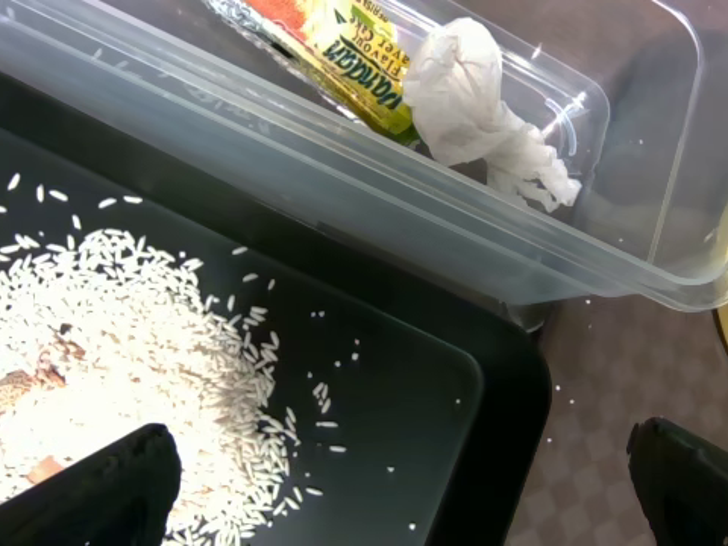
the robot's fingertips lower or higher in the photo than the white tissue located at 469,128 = lower
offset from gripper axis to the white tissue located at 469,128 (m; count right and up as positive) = [0.027, 0.039]
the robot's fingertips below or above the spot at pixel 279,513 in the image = above
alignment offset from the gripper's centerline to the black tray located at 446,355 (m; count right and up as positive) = [0.021, -0.055]
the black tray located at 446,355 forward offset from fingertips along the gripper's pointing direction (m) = 0.107
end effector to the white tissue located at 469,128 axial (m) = 0.123
